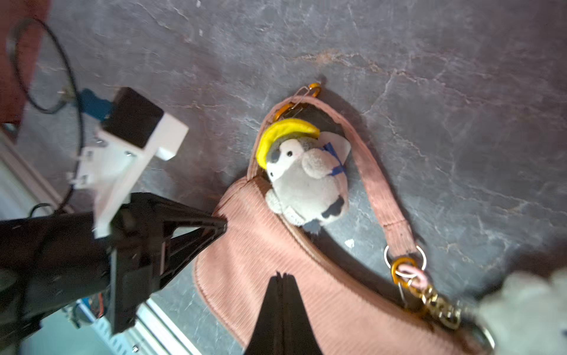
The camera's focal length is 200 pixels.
To be level with the yellow cap at (288,127), the gripper must still advance 9.4 centimeters.
In the wrist camera image, pointing straight at the yellow cap at (288,127) requires the gripper to move up.
The left-right offset of the yellow cap at (288,127) with respect to the end effector is 0.5 centimeters right.
